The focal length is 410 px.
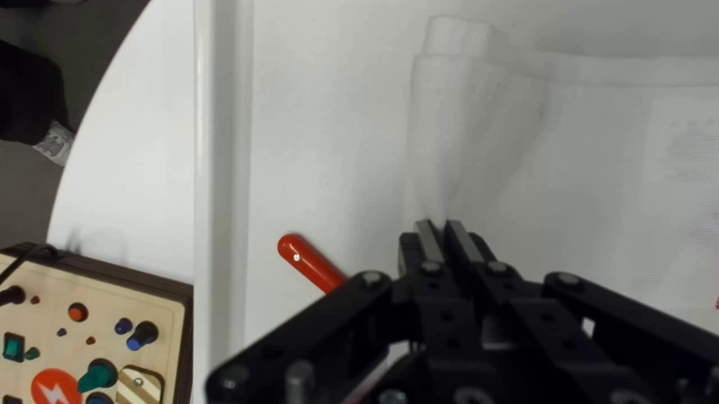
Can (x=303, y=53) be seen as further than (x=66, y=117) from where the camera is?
No

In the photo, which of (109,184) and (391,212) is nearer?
(391,212)

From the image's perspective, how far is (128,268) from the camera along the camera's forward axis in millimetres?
307

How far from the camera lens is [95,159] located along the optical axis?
29.9cm

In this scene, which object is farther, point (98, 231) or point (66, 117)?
point (66, 117)

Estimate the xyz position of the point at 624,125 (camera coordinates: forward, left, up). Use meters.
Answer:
(0.240, -0.154, 0.045)

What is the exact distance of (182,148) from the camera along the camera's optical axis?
287mm

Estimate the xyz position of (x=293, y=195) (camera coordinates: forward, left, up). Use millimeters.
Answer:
(279, 45, 5)

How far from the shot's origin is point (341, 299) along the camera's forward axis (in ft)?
0.36

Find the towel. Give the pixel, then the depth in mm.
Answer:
(578, 162), 248 mm

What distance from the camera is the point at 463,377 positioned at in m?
0.08

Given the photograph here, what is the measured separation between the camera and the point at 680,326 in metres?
0.10

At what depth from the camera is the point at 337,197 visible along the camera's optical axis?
27.4cm

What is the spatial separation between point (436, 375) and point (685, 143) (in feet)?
0.79

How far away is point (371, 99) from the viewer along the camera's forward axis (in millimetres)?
258

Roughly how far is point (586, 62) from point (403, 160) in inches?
4.67

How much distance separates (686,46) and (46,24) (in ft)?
4.35

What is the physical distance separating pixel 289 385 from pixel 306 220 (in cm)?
19.9
